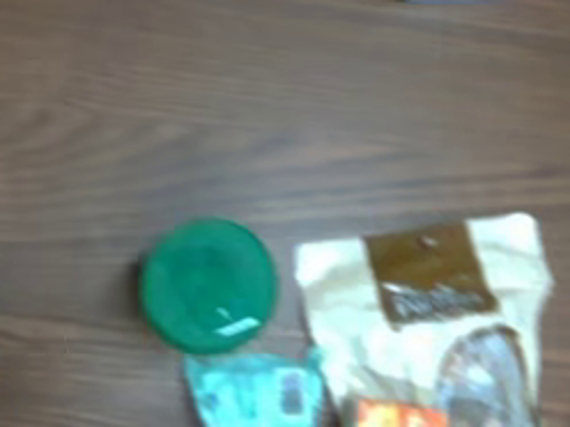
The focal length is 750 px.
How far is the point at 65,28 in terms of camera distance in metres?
0.454

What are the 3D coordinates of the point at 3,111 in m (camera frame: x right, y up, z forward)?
(-0.163, 0.059, 0.437)

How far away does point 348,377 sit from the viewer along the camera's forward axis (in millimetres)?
429

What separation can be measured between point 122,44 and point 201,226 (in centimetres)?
15.8

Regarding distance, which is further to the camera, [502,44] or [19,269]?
[502,44]

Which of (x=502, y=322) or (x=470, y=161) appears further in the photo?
(x=470, y=161)

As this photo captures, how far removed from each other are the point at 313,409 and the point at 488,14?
292mm

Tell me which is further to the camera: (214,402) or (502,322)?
(502,322)

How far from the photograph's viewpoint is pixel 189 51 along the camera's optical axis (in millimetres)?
467

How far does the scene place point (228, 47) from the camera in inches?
18.58

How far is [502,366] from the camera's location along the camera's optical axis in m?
0.440

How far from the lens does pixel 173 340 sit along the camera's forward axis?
34.7 cm

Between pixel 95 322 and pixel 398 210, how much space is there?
19.7cm

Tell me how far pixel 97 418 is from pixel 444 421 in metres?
0.193

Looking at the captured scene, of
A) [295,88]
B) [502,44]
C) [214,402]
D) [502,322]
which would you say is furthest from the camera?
[502,44]

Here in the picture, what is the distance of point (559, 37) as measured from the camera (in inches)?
20.53

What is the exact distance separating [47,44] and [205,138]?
109 millimetres

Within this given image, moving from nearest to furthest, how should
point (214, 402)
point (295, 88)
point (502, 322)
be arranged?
point (214, 402)
point (502, 322)
point (295, 88)

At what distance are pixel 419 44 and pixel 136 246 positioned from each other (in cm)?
22.7

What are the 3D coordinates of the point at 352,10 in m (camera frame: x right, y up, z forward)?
(0.044, 0.132, 0.494)

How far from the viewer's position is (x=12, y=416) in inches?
15.88

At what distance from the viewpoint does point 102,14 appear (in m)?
0.460

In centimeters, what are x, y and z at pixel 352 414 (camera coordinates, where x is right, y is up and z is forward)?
(3.7, -11.1, 40.8)
